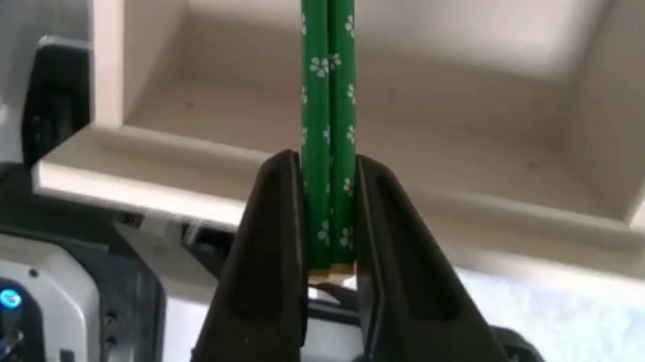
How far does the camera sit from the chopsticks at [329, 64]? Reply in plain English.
From the viewpoint of this photo, the chopsticks at [329, 64] is 157 mm away.
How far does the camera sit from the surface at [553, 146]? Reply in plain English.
From the viewpoint of this photo, the surface at [553, 146] is 407 mm away.
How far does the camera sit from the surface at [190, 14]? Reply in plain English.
From the viewpoint of this photo, the surface at [190, 14] is 398 mm away.
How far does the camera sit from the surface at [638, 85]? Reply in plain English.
From the viewpoint of this photo, the surface at [638, 85] is 328 mm away.
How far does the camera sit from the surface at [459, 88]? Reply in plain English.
From the viewpoint of this photo, the surface at [459, 88] is 409 mm away.
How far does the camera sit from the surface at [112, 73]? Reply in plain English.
From the viewpoint of this photo, the surface at [112, 73] is 302 mm away.
